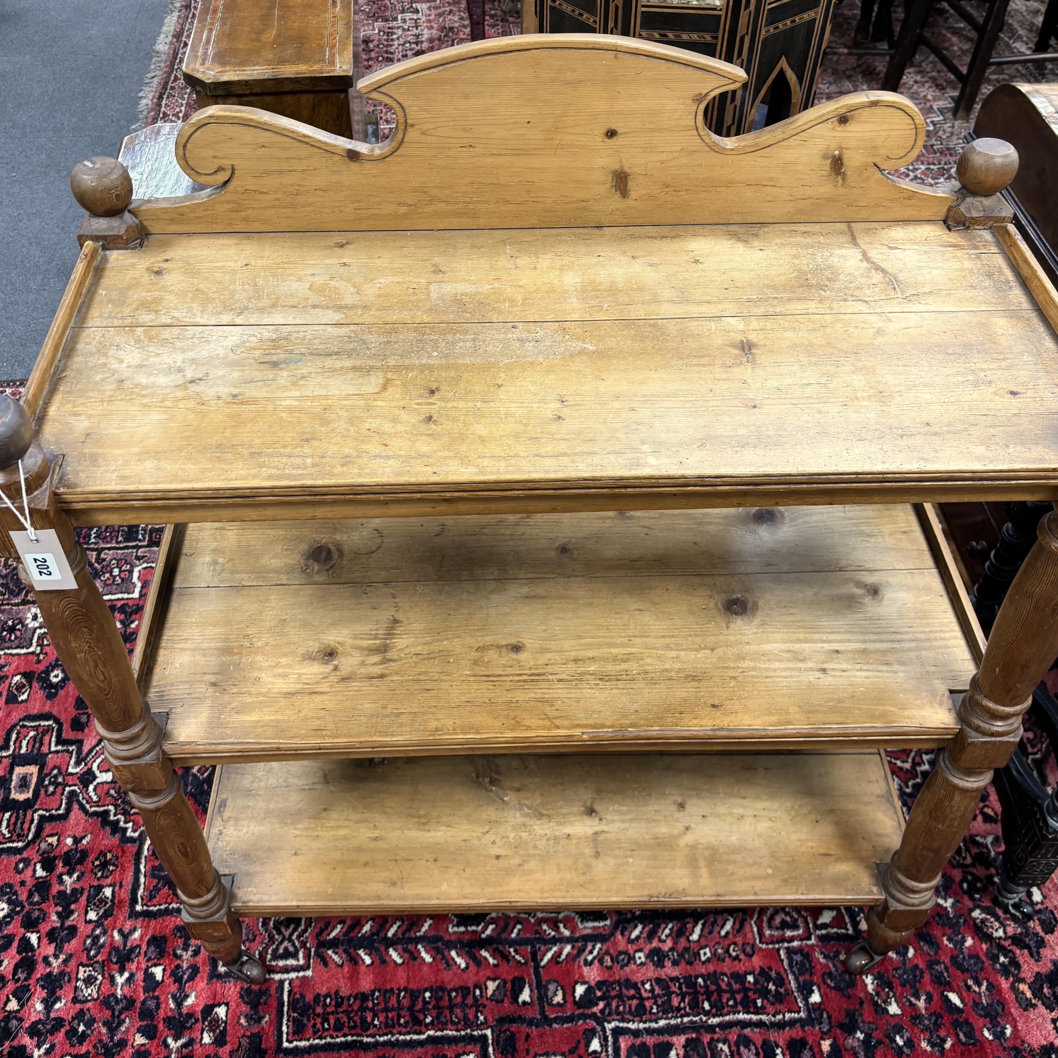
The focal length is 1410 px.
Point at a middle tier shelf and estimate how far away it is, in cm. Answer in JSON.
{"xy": [556, 635], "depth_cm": 159.1}
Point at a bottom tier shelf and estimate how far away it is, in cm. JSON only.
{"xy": [553, 833], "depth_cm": 175.7}
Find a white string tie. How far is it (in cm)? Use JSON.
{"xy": [12, 506], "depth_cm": 123.8}
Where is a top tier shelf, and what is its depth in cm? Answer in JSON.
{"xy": [555, 317], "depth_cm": 143.5}
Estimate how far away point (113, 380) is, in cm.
135.9
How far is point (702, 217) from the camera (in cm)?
153.0
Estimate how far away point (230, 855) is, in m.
1.735
